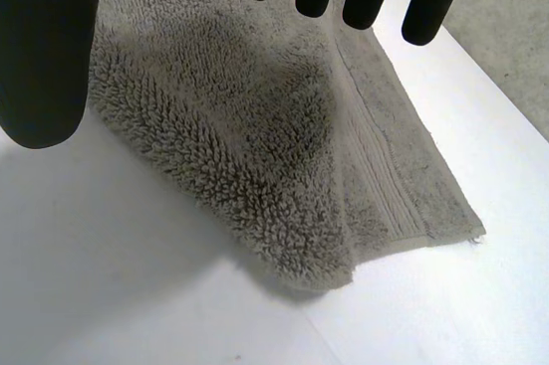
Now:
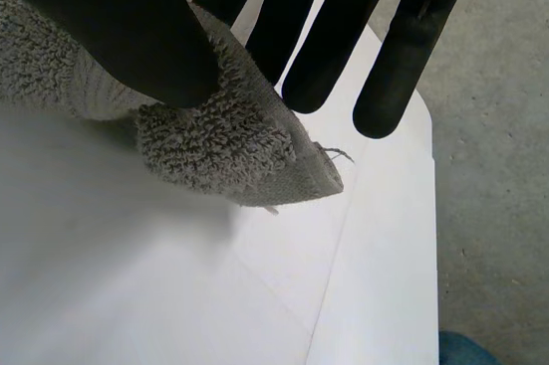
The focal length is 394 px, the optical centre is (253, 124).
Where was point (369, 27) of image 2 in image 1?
[528, 122]
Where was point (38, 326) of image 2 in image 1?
out of view
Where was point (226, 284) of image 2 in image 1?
out of view
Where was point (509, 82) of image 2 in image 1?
out of view
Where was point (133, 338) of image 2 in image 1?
out of view
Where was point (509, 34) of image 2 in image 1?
out of view
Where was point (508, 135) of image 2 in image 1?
out of view
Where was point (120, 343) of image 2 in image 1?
out of view
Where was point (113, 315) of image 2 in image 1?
out of view
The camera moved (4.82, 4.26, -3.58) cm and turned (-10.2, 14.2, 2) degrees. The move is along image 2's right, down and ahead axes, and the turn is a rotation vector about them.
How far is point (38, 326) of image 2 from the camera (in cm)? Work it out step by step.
Match in image 1: out of view, so can't triangulate
Estimated depth ≈ 13.3 cm
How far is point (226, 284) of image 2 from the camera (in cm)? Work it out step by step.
Match in image 1: out of view, so can't triangulate
Estimated depth ≈ 19.3 cm
